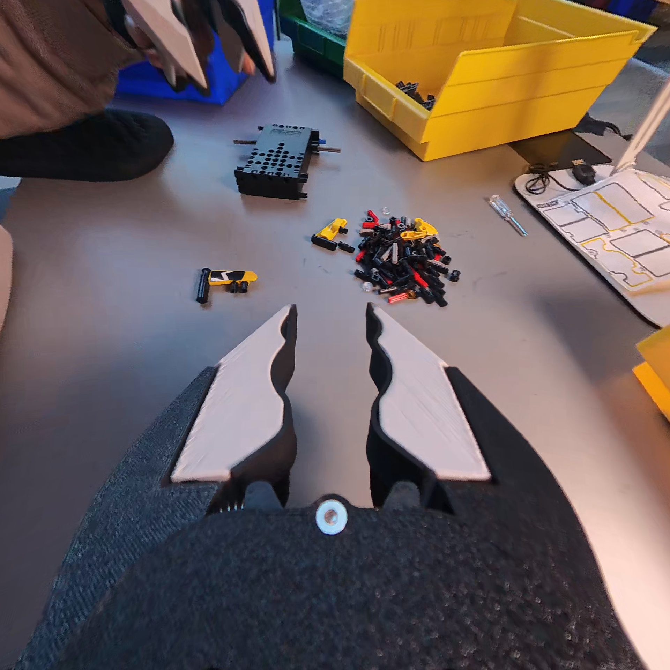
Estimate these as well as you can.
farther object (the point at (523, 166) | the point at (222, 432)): The point at (523, 166)
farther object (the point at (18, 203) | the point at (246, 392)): The point at (18, 203)
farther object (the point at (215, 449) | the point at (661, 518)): The point at (661, 518)
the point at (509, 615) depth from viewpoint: 4 cm
